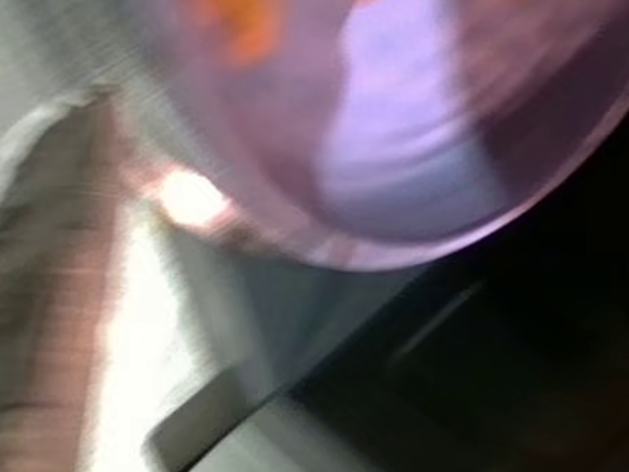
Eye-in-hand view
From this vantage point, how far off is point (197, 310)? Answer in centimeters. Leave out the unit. 30
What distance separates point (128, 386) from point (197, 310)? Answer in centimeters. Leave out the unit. 3
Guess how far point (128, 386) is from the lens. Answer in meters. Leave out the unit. 0.31
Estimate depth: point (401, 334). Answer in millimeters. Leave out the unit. 296
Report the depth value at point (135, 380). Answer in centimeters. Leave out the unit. 31
